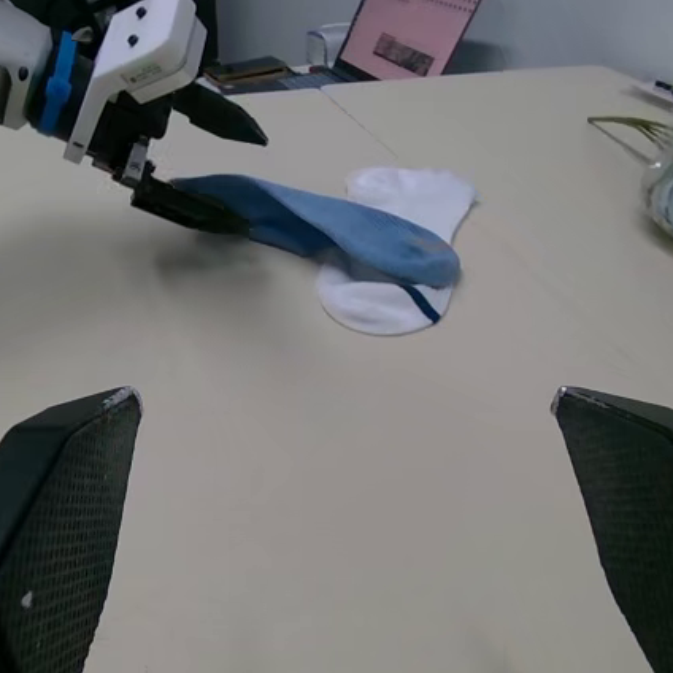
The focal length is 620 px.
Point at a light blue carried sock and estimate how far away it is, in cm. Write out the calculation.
Pixel: (308, 226)
Opposite edges: (222, 203), (459, 262)
Size in pixels = √((459 − 222)² + (262 − 203)²) = 244 px
True size ≈ 15.8 cm
Depth = focal length × true size ÷ size in pixels = 620 × 15.8 ÷ 244 = 40.1 cm
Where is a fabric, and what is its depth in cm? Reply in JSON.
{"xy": [365, 299], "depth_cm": 36.5}
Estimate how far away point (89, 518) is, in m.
0.079
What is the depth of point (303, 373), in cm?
32.0
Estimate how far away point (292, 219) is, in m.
0.416
